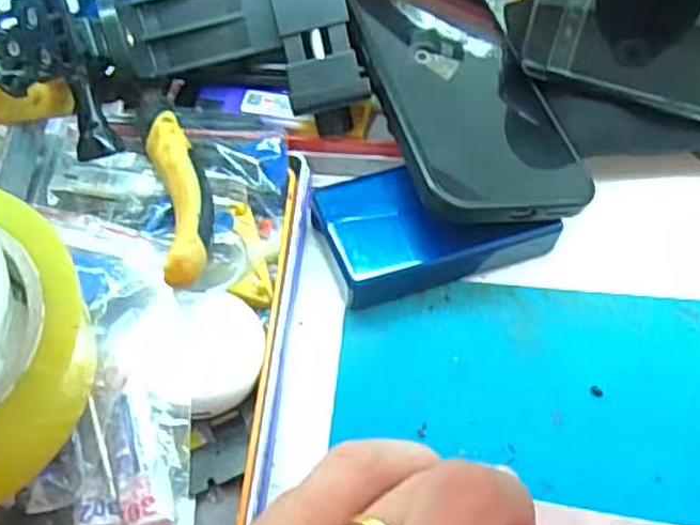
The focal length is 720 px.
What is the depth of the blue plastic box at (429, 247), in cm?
28.6
